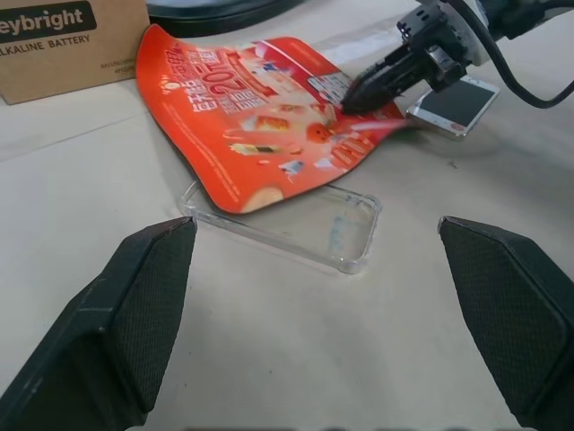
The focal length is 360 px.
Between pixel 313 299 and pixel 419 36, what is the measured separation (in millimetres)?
207

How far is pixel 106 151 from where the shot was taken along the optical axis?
252 mm

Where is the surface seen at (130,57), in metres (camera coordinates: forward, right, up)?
(0.325, -0.145, 0.147)

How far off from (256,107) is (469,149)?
176 millimetres

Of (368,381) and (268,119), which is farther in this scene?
(268,119)

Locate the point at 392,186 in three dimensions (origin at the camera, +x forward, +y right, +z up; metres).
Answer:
(0.245, 0.073, 0.020)

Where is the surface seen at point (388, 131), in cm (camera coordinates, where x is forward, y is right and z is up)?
(28.5, 8.2, 6.8)

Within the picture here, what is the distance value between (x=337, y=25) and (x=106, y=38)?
280 millimetres

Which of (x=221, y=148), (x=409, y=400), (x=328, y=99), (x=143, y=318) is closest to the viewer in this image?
(x=143, y=318)

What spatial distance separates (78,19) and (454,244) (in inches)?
13.15

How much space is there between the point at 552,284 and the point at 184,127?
257 mm

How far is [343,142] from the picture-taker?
27.4 centimetres

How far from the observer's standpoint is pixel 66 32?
0.286m

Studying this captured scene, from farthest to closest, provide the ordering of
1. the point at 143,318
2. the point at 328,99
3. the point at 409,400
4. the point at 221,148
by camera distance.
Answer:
1. the point at 328,99
2. the point at 221,148
3. the point at 409,400
4. the point at 143,318

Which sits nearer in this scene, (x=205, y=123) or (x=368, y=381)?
(x=368, y=381)

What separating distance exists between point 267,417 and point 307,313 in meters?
0.050

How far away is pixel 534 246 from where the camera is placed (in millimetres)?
72

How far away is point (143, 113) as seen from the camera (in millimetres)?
288

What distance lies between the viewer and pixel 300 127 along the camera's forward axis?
28.4cm

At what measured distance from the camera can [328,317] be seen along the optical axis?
0.574 feet

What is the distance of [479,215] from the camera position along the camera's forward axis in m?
0.231

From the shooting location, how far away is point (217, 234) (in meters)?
0.205

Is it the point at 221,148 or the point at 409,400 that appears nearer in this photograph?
the point at 409,400
